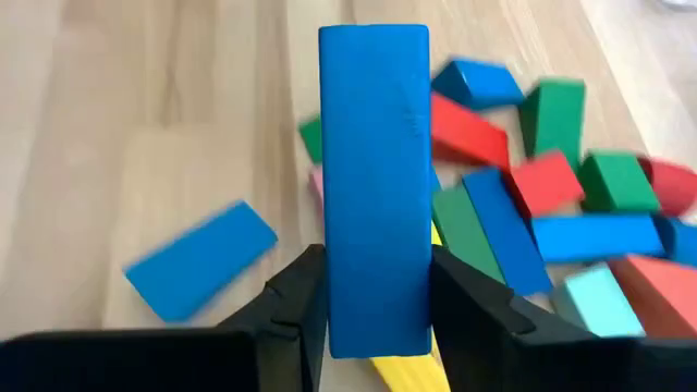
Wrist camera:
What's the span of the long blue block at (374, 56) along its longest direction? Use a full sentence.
The estimate for the length of the long blue block at (374, 56) is 9 cm.
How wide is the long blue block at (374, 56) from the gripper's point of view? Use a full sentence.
A gripper closing on the long blue block at (374, 56) needs an opening of about 3 cm.
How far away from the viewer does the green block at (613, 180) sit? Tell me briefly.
The depth of the green block at (613, 180) is 20 cm.
